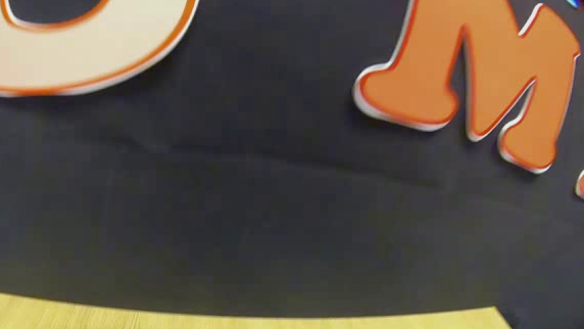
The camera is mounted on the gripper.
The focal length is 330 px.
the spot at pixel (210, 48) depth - 26 cm
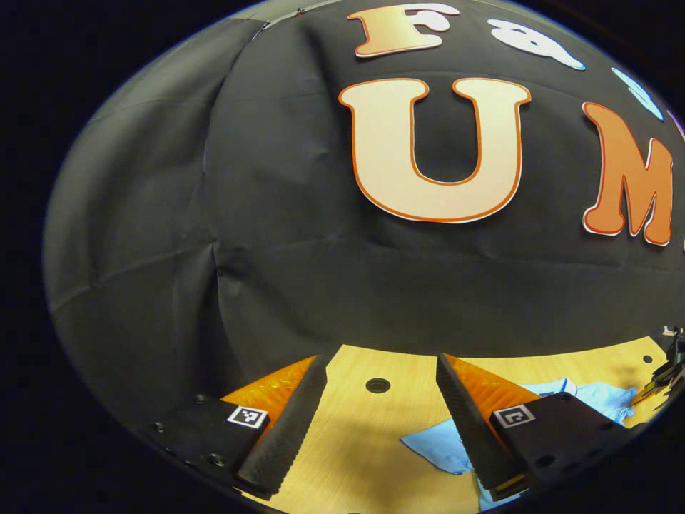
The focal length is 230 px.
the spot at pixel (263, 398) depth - 9 cm
